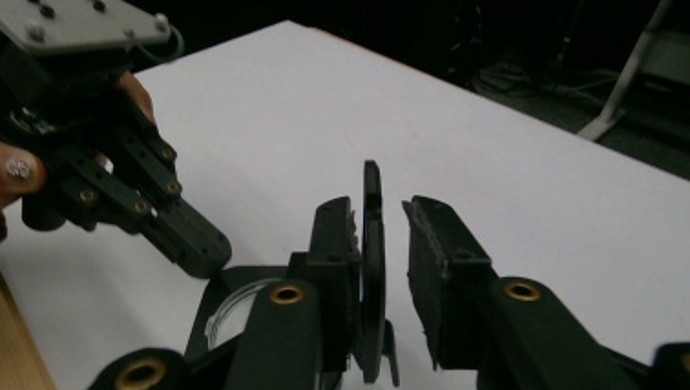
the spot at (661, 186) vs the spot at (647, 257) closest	the spot at (647, 257)
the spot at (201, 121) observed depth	46.4 cm
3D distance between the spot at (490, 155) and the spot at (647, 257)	16.4 cm
